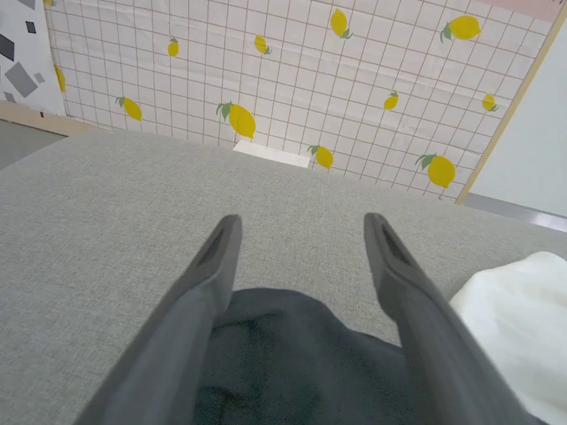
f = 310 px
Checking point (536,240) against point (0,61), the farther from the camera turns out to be point (0,61).
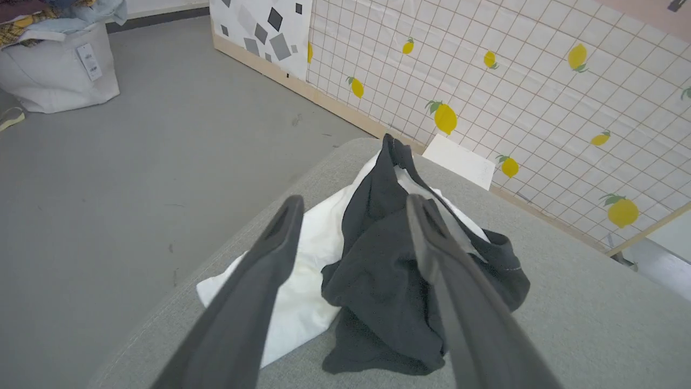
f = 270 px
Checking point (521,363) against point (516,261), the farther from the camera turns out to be point (516,261).
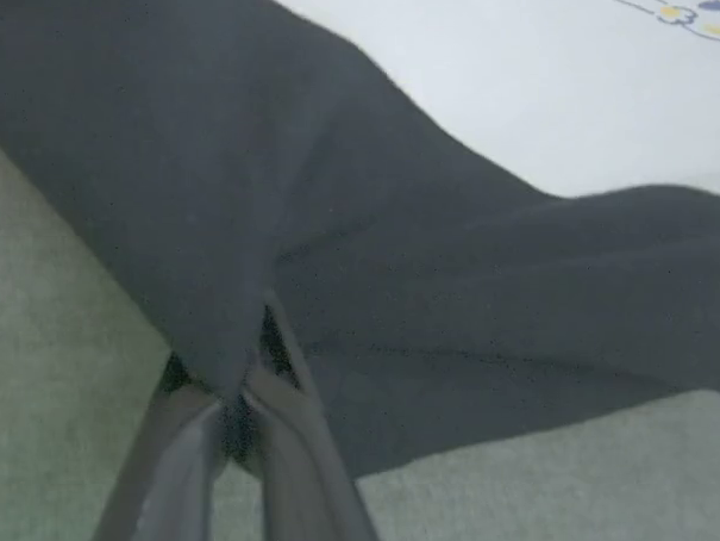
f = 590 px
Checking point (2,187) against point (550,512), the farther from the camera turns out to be point (550,512).
